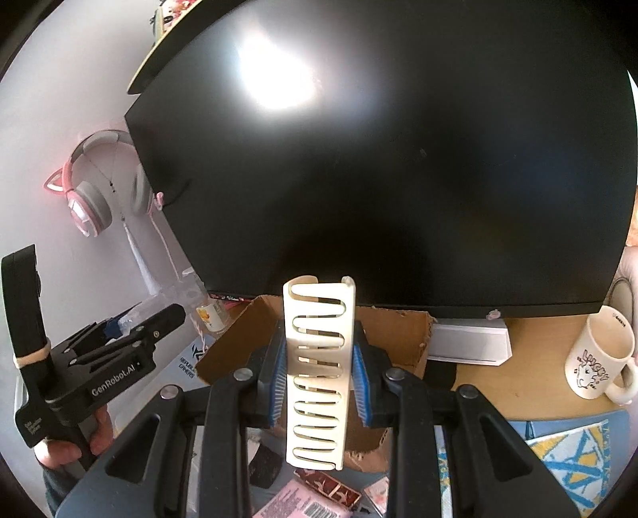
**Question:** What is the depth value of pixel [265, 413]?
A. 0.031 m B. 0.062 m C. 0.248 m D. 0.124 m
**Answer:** B.

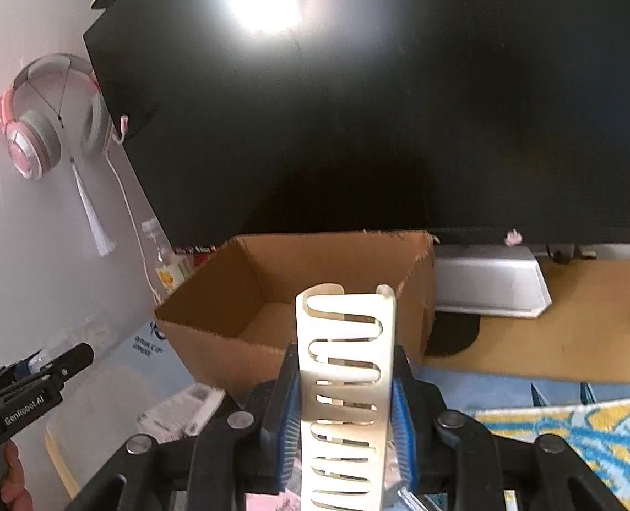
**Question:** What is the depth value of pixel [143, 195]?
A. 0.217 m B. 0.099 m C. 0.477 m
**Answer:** C.

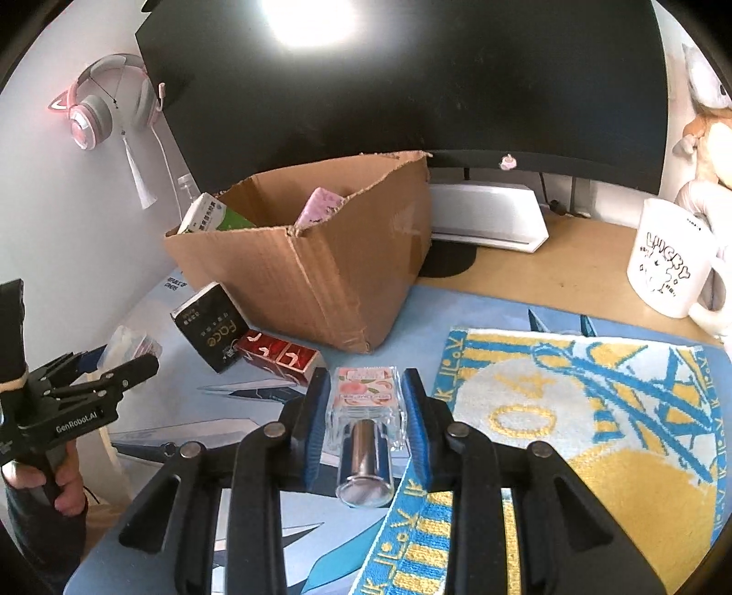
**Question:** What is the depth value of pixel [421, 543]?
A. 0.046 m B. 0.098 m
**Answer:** B.

